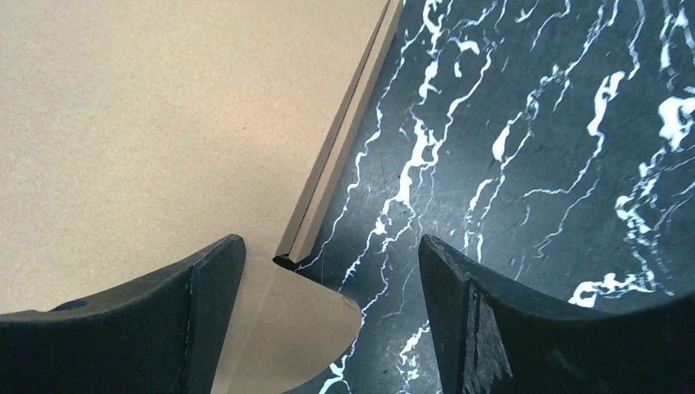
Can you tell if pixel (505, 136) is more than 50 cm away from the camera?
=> No.
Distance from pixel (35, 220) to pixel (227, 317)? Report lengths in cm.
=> 10.3 cm.
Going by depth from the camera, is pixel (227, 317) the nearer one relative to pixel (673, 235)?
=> Yes.
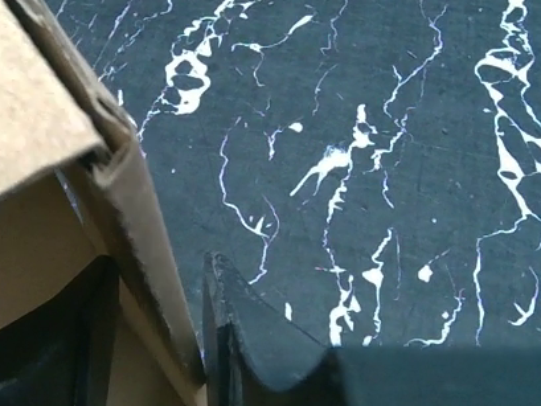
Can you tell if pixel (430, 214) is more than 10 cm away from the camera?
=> Yes.
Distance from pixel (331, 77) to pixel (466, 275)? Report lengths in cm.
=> 11.9 cm.
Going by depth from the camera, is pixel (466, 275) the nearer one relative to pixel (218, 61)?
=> Yes.
